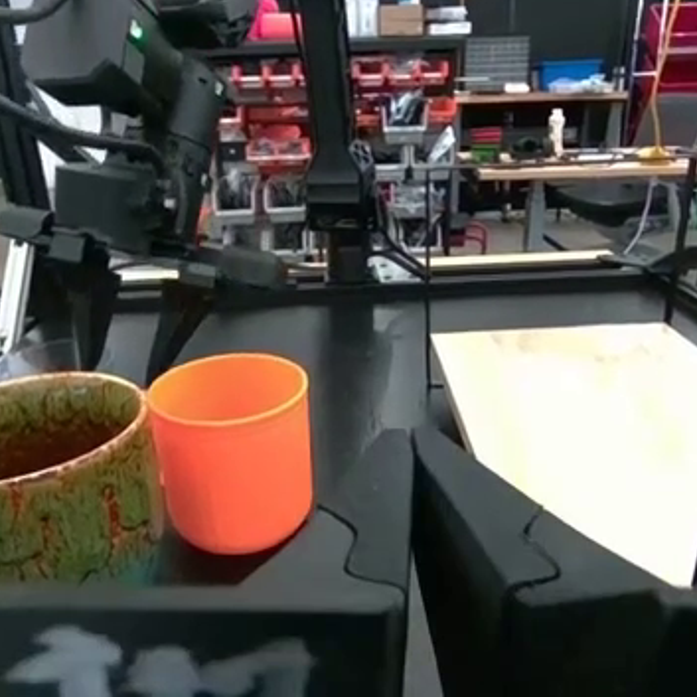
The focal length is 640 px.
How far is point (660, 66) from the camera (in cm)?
345.8
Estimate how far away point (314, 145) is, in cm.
68.4
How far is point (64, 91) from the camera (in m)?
0.338
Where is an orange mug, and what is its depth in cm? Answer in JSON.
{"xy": [230, 437], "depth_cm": 31.5}
